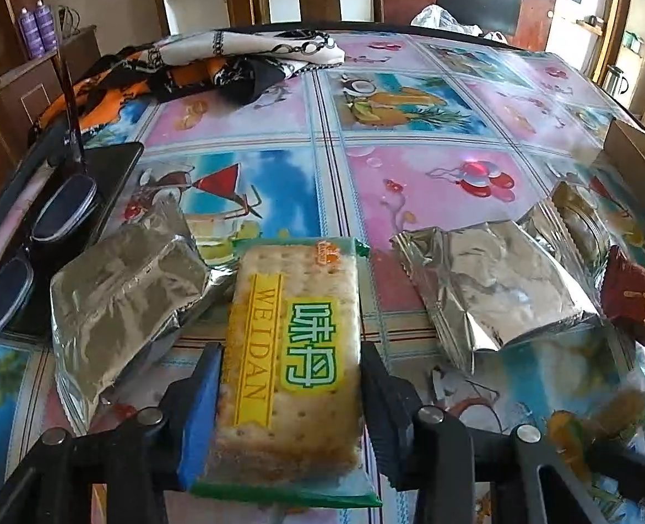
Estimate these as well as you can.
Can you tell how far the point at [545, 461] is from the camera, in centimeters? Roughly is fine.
around 6 cm

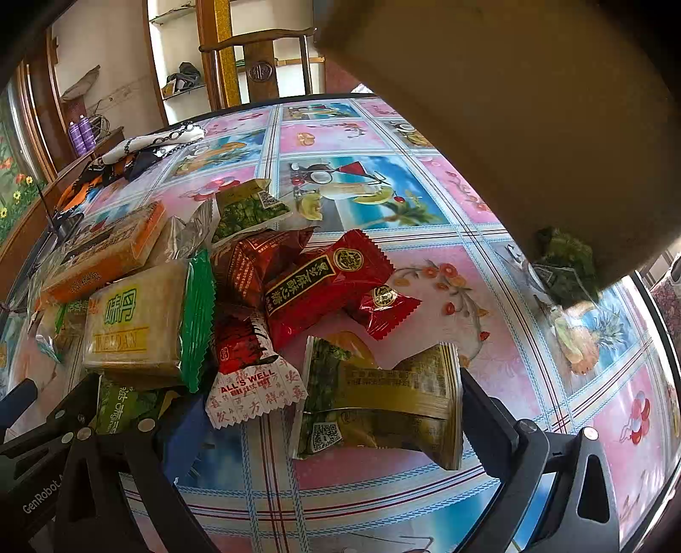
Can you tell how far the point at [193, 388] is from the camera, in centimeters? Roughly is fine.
around 8 cm

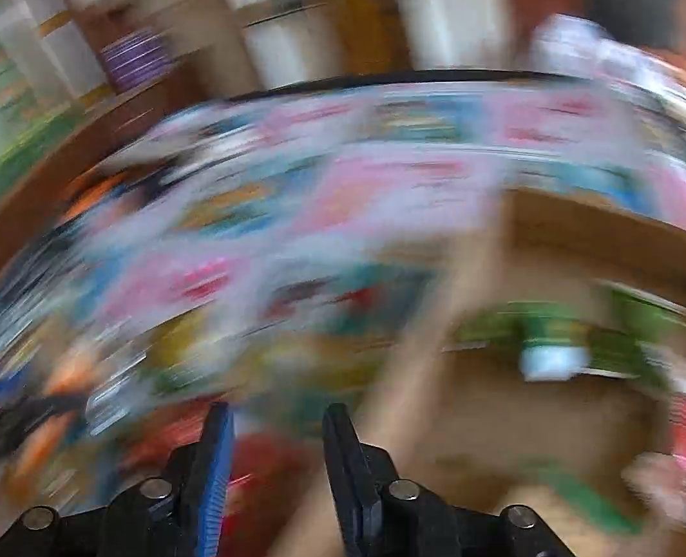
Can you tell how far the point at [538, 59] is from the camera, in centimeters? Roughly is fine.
around 99 cm

